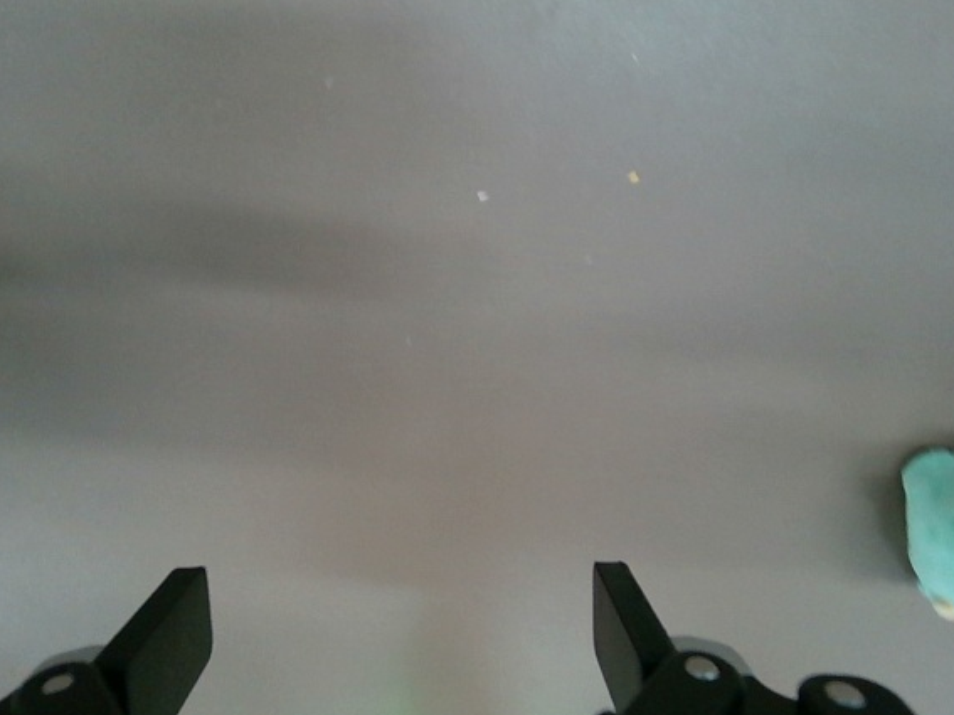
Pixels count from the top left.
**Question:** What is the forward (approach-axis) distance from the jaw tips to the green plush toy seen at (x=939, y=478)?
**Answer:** 249 millimetres

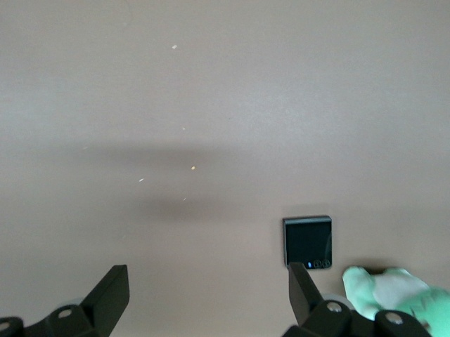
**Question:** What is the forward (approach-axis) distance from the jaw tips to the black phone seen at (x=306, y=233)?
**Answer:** 247 millimetres

